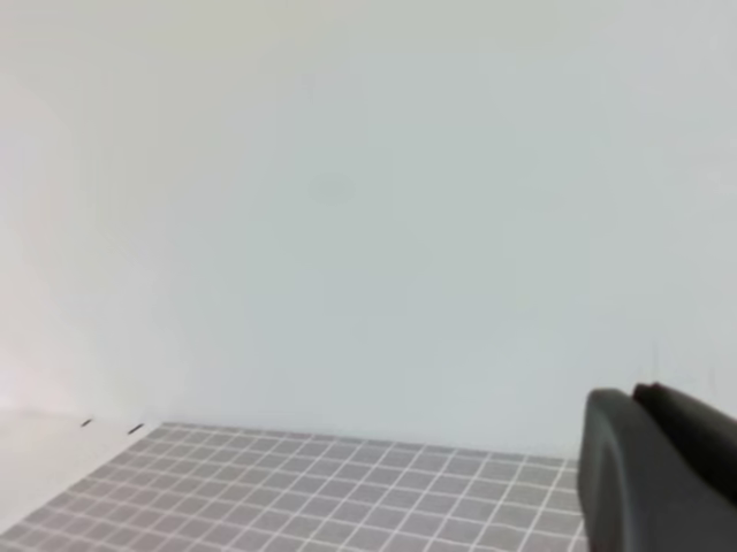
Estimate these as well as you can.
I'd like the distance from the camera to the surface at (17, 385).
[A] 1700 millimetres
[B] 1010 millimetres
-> [B] 1010 millimetres
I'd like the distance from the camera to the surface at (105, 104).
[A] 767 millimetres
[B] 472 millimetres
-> [A] 767 millimetres
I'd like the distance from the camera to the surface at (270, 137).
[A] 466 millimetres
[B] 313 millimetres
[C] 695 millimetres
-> [C] 695 millimetres
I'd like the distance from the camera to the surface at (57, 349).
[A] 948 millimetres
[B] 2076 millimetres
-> [A] 948 millimetres
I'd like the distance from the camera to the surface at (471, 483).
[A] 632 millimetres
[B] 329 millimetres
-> [A] 632 millimetres
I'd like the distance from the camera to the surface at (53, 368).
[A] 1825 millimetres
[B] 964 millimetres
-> [B] 964 millimetres
